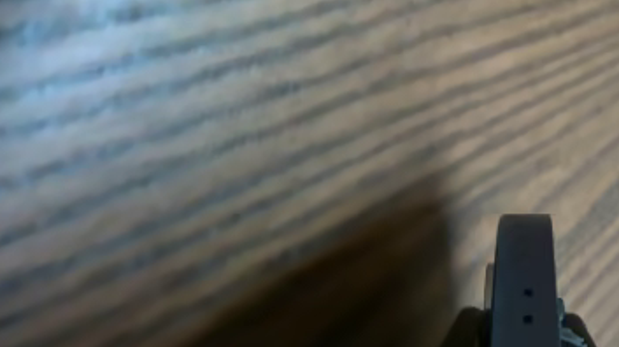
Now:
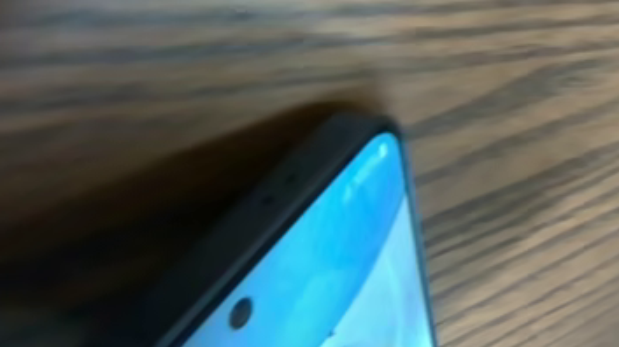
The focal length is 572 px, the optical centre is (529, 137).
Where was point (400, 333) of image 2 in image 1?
out of view
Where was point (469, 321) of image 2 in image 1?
out of view
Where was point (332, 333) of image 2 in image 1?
out of view
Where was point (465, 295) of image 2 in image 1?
out of view
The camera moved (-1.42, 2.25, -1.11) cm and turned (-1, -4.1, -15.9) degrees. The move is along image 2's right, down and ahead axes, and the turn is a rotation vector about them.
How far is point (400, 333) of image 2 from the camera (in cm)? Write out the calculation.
Match in image 1: out of view, so can't triangulate
Depth ≈ 10.5 cm
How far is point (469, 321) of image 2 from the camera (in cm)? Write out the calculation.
Match in image 1: out of view, so can't triangulate
Depth ≈ 13.6 cm
